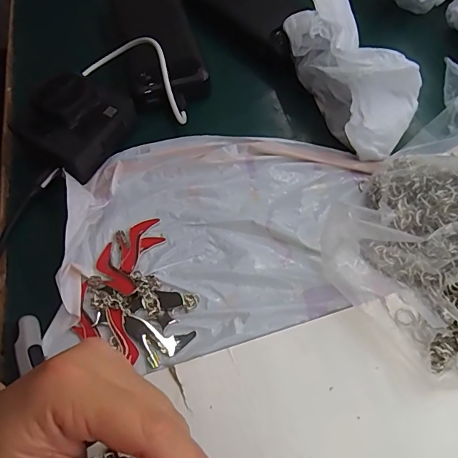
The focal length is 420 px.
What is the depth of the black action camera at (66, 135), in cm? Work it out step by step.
Endpoints: (36, 88), (118, 149)
Real span ≈ 8.4 cm
Span in pixels = sqrt((118 - 36)^2 + (149 - 88)^2) = 102 px
Distance = focal length * real span / span in pixels = 420 * 8.4 / 102 = 34.6 cm
